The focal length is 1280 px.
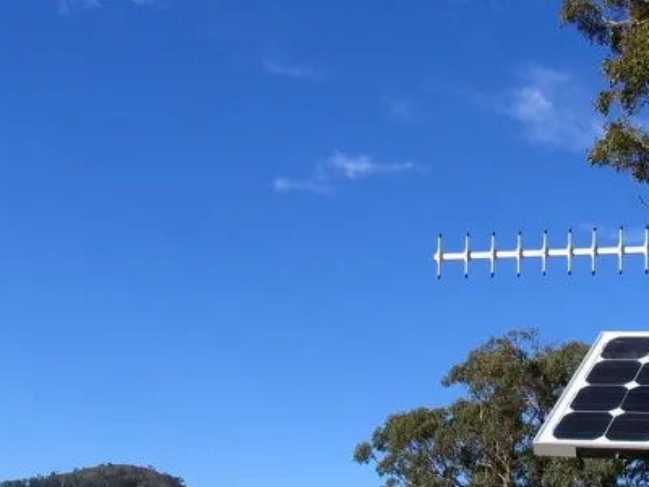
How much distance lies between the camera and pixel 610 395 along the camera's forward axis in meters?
4.22

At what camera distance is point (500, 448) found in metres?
26.9

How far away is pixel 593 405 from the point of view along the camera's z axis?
13.8ft

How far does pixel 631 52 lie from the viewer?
19.4 meters

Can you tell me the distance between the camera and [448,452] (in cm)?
2778

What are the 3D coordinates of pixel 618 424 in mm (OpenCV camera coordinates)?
(942, 578, 3988)

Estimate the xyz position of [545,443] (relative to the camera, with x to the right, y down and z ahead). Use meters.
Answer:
(0.70, 0.64, 3.98)

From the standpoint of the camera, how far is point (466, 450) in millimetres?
27665

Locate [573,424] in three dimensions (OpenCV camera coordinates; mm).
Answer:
(807, 586, 4058)

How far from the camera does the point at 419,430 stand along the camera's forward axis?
28.4 meters

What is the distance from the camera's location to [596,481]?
84.7 ft

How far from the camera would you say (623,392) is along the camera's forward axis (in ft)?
13.8
